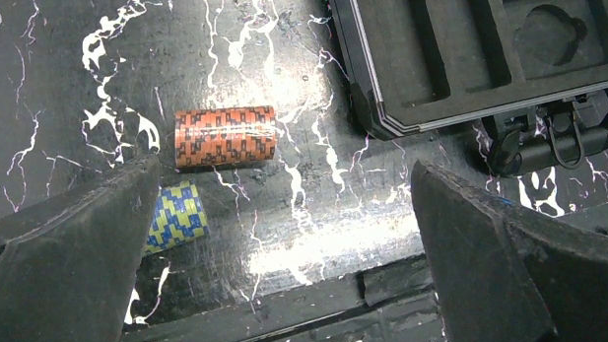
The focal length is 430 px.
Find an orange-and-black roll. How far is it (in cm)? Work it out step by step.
Location: (223, 135)
Edges: (174, 139), (275, 134)
Span in the image = sqrt((275 - 174)^2 + (139 - 134)^2) = 101 px
Physical span: about 6.7 cm
Distance from the camera = focal length * physical span / span in the image = 430 * 6.7 / 101 = 28.5 cm
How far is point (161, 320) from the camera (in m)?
0.30
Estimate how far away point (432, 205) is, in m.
0.13
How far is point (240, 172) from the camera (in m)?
0.32
